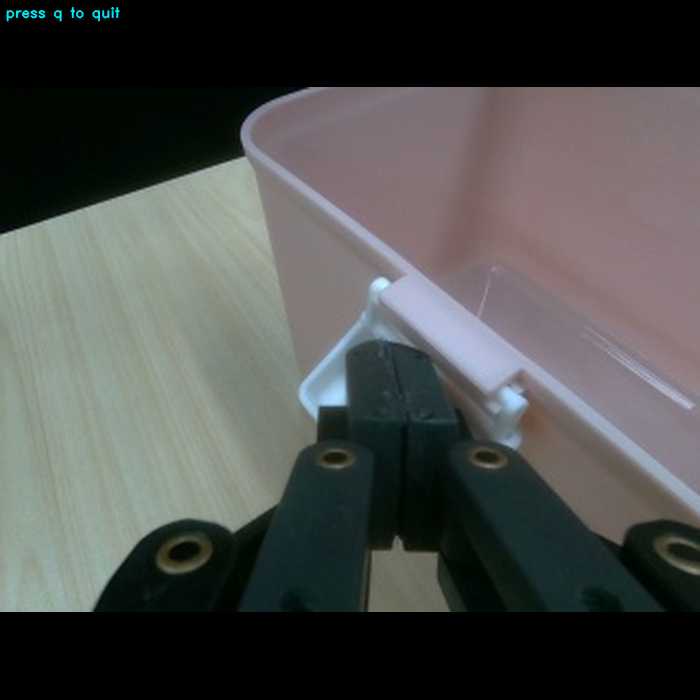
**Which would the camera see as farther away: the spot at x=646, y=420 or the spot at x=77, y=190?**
the spot at x=77, y=190

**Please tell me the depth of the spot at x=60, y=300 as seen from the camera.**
278 mm

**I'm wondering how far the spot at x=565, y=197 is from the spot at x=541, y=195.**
13 mm

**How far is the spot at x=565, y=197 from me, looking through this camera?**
240 mm

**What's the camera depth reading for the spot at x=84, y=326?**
265 mm

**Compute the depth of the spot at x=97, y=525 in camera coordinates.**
196 mm

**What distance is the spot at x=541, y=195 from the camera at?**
248 mm

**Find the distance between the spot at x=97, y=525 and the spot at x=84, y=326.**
120 mm

